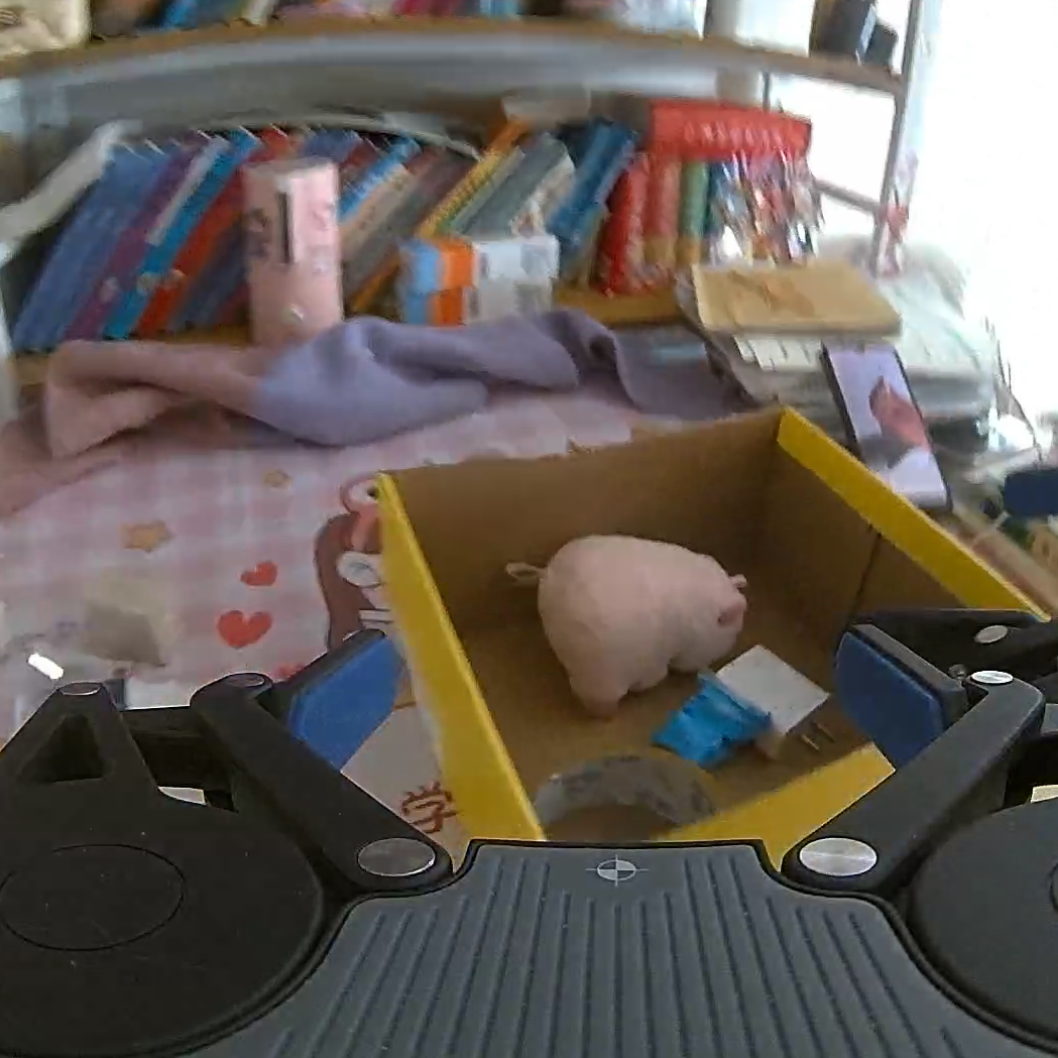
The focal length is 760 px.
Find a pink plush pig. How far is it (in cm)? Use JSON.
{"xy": [630, 612], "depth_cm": 35.9}
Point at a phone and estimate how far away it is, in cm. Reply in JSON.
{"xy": [883, 421], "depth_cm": 58.8}
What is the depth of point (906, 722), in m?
0.107
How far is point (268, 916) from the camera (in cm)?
4.8
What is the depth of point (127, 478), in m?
0.499
